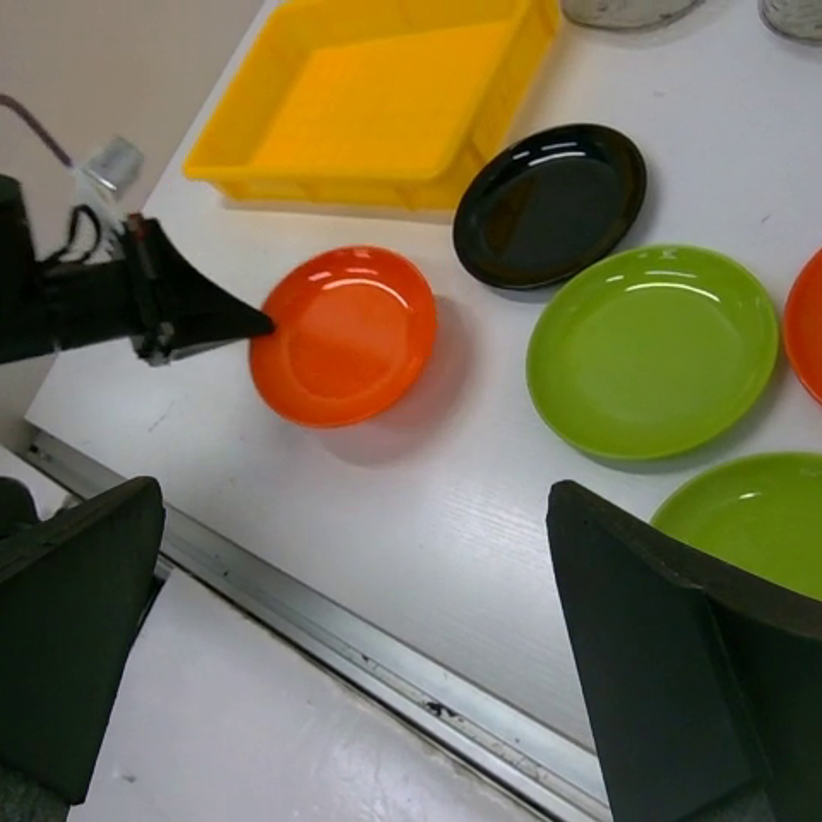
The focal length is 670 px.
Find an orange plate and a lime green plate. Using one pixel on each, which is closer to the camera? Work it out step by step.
Orange plate: pixel (353, 312), depth ≈ 53.0 cm
Lime green plate: pixel (655, 350), depth ≈ 42.9 cm
Comparison: 42.9 < 53.0
Closer to the camera: lime green plate
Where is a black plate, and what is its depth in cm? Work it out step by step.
Position in the image: (547, 209)
Opposite edges: (456, 253), (643, 159)
Span in the image = √((643 - 456)² + (253 - 159)²) = 209 px
Physical span ≈ 14.9 cm
Distance from the camera = focal length · physical span / span in the image = 670 · 14.9 / 209 = 47.8 cm
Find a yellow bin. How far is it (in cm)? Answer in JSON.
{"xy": [360, 101], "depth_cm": 71.8}
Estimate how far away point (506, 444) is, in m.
0.462
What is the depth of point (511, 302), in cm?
50.7
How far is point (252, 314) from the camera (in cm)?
52.2
